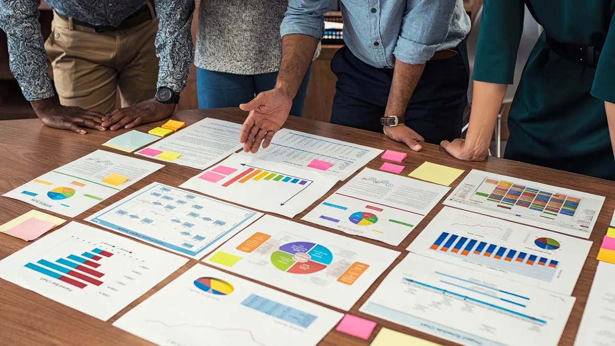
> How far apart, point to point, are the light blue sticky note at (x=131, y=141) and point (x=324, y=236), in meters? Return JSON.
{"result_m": 0.68}
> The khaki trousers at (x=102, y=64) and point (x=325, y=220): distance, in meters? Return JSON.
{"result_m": 1.10}
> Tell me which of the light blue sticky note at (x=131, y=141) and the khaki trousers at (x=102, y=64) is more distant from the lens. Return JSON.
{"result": "khaki trousers"}
